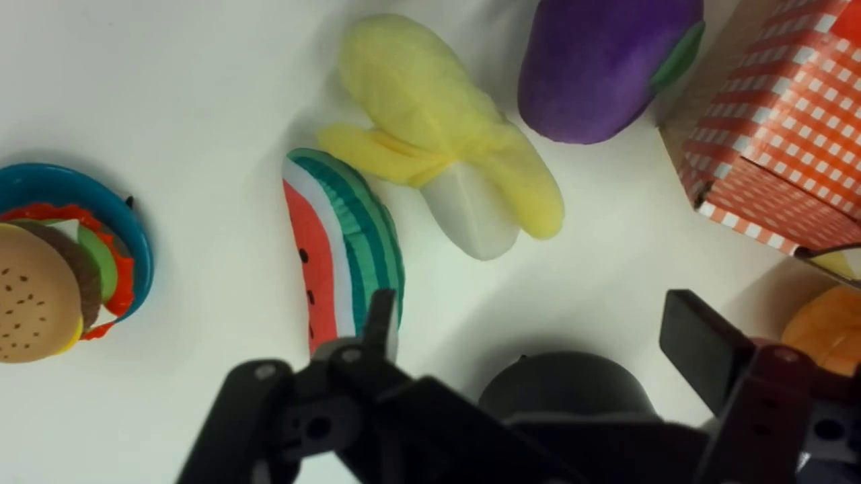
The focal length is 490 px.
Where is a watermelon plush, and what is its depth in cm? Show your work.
Location: (342, 222)
Edges: (298, 252), (396, 236)
Size in the image = √((396 - 298)² + (252 - 236)²) = 99 px
True size ≈ 5.1 cm
Distance from the camera = focal length · true size / size in the image = 490 · 5.1 / 99 = 25.2 cm
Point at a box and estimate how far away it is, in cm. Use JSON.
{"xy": [761, 128], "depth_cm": 16.9}
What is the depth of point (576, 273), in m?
0.30
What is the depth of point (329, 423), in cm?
11.5
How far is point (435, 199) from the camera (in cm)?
23.2
